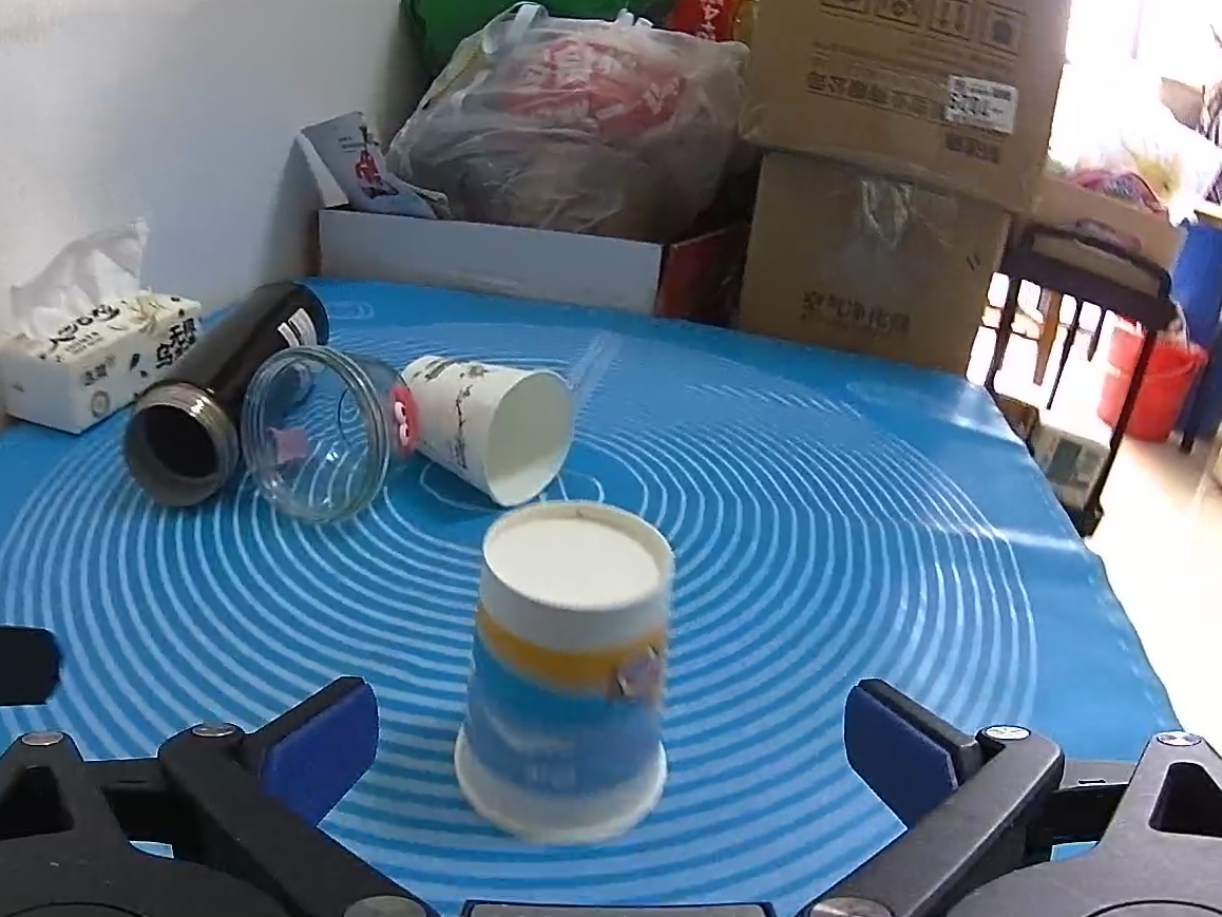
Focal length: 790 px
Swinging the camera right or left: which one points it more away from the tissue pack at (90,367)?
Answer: right
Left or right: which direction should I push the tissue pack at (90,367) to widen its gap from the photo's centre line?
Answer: left
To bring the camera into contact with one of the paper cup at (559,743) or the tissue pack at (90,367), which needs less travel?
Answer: the paper cup
